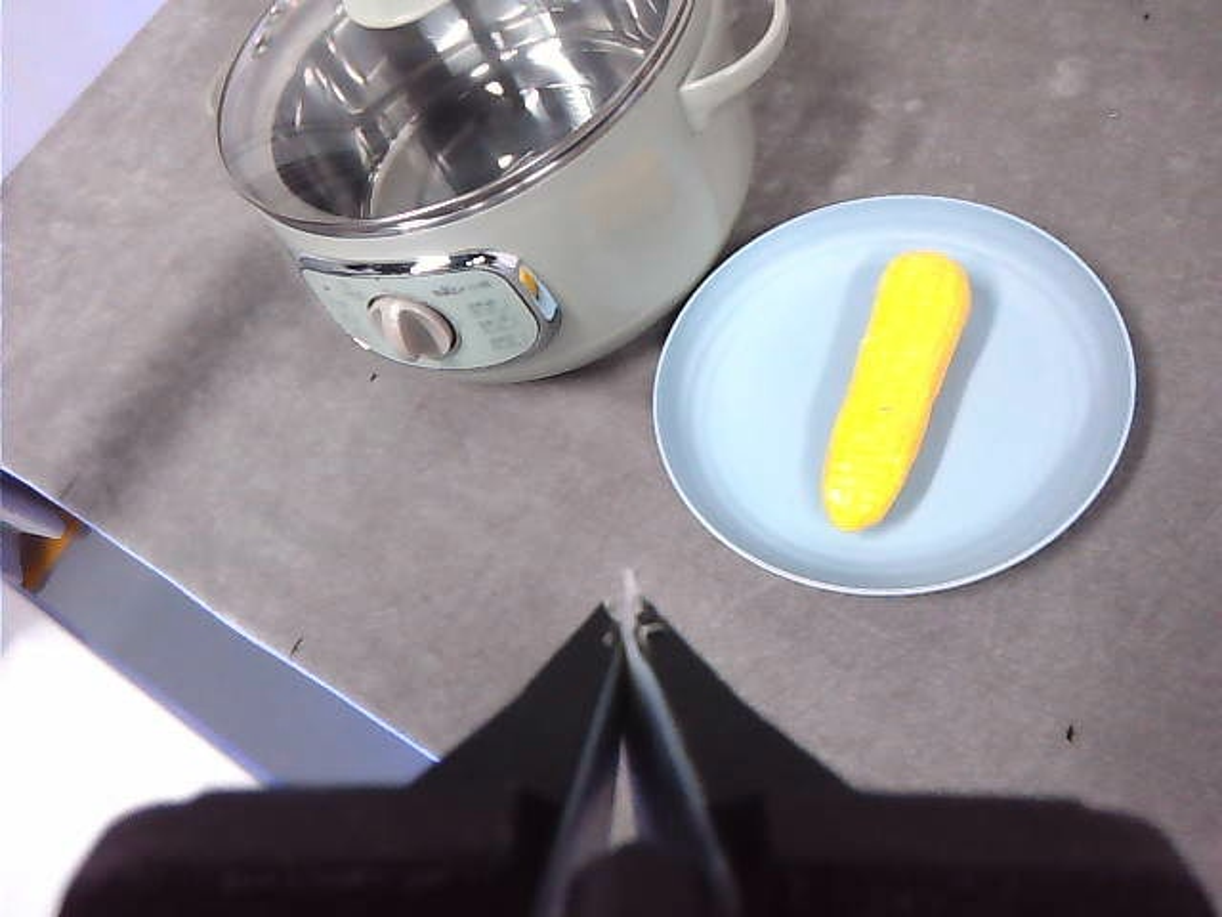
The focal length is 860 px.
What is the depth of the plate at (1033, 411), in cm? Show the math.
Actual size ≈ 19.7 cm
Edge pixels: (655, 395), (1135, 395)
Size in the image = 1135 - 655 = 480 px
Distance from the camera = focal length × actual size / size in the image = 860 × 19.7 / 480 = 35.3 cm
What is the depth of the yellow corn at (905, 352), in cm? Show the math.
Actual size ≈ 12.8 cm
Edge pixels: (846, 530), (938, 255)
Size in the image = √((938 - 846)² + (530 - 255)²) = 290 px
Distance from the camera = focal length × actual size / size in the image = 860 × 12.8 / 290 = 38.0 cm
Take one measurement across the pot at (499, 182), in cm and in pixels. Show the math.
Actual size ≈ 23.1 cm
Edge pixels: (239, 190), (745, 190)
Size in the image = 745 - 239 = 506 px
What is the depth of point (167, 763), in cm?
42.6
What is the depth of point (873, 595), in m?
0.342
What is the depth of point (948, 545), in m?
0.353
